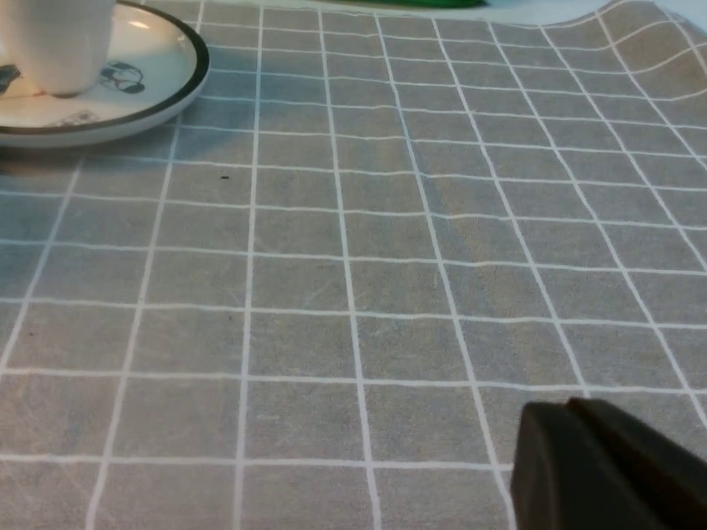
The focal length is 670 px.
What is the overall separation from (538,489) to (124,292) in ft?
0.83

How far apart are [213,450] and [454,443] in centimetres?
9.4

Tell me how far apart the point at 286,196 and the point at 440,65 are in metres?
0.21

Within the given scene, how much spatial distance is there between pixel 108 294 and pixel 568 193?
26.9 cm

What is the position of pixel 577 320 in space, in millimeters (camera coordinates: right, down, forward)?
(107, 27, 326)

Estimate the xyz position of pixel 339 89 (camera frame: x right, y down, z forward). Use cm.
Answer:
(-1.0, -12.3, 47.2)

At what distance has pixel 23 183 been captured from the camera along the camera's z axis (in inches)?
13.83

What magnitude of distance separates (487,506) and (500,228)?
17.0 cm

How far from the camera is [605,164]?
0.44 m

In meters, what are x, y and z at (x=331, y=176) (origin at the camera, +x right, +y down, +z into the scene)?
(-0.013, -0.052, 0.392)

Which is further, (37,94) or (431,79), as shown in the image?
(431,79)

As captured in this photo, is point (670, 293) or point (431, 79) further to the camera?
point (431, 79)

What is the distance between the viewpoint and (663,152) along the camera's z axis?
1.500ft

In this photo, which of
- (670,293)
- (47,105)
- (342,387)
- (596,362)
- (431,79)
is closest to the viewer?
(342,387)

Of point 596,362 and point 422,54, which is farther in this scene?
point 422,54

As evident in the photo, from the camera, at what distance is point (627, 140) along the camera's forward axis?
0.46 meters

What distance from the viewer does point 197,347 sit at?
28.4cm

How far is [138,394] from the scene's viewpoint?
263 millimetres

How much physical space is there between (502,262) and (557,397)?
0.281 feet

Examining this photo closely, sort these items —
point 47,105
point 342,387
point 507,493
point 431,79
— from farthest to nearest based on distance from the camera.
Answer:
point 431,79 > point 47,105 > point 342,387 > point 507,493

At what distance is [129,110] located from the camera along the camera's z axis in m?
0.41

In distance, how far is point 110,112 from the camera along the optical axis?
0.40 m

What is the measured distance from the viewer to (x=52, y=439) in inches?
9.57
